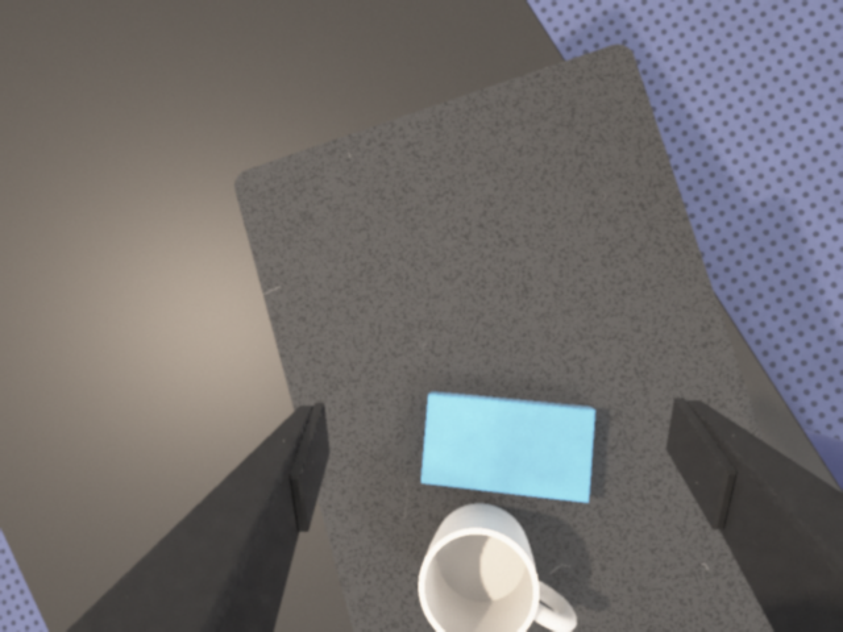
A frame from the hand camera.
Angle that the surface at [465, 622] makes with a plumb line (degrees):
1°
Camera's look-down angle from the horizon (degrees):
82°
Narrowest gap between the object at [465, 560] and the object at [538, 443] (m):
0.013 metres
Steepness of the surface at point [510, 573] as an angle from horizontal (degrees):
0°
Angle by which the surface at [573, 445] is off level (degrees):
0°
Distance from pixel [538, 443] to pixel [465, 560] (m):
0.097 metres
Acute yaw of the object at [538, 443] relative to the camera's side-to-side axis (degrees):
5°
